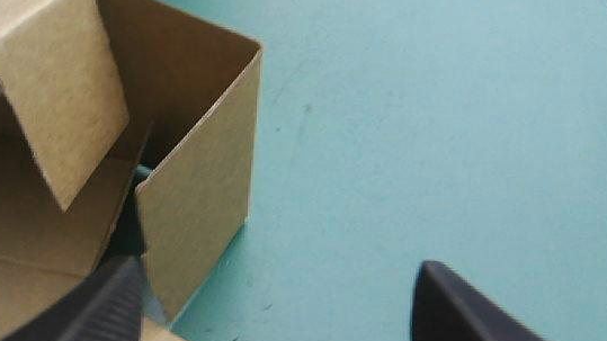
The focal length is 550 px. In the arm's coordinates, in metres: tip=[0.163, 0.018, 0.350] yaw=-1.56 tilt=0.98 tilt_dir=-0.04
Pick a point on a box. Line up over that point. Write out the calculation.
Box: pixel (59, 79)
Going straight down, the gripper lands: below the image
Gap right in the image ≈ -0.111 m
Gap up in the image ≈ 0.167 m
Image right, in the arm's axes = (cos(yaw), sin(yaw)) = (cos(-1.56), sin(-1.56)) = (0.011, -1.000)
Image up, in the arm's axes = (-sin(yaw), cos(yaw)) = (1.000, 0.011)
Move = gap right · image right + gap up · image up = -0.111 · (0.011, -1.000) + 0.167 · (1.000, 0.011) = (0.166, 0.113) m
New position = tip + move = (0.163, 0.018) + (0.166, 0.113) = (0.329, 0.131) m
Length of the move = √(0.166² + 0.113²) = 0.201 m
Lined up to begin with (within 0.02 m)? 0.201 ≥ 0.02, so no
